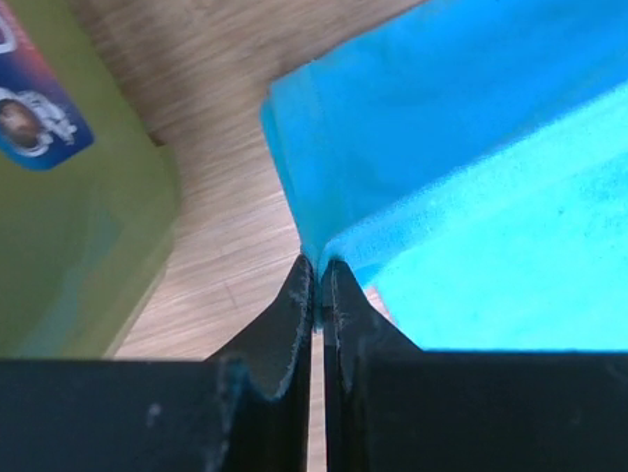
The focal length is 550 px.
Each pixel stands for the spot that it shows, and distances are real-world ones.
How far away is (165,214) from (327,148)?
7.1 centimetres

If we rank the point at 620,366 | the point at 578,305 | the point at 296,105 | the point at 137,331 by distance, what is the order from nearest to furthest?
the point at 620,366
the point at 296,105
the point at 578,305
the point at 137,331

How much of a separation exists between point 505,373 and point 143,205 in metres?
0.189

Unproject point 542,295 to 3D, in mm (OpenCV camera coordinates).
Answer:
(108, 28, 256)

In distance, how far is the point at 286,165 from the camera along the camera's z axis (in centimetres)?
22.7

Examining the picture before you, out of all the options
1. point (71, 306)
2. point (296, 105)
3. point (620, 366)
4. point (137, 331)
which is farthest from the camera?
point (137, 331)

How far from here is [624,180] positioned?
22.5 centimetres

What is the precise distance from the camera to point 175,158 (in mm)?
253

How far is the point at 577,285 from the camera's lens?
251 mm

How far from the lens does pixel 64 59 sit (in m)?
0.188

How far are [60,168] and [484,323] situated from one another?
199mm

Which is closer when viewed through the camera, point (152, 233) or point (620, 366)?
point (620, 366)

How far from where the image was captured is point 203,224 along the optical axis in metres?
0.268

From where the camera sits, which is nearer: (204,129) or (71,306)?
(71,306)

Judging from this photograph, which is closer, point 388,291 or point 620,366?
point 620,366

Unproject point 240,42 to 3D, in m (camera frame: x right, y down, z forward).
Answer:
(-0.031, -0.081, 0.225)

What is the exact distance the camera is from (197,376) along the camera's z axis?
3.4cm

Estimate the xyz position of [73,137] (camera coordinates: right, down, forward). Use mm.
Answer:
(-77, -31, 175)

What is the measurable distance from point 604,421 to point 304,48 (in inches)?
8.33

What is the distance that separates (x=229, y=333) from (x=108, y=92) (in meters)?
0.140

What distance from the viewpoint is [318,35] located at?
22.0 cm

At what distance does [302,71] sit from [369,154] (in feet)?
0.145

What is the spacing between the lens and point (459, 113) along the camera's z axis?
218 millimetres
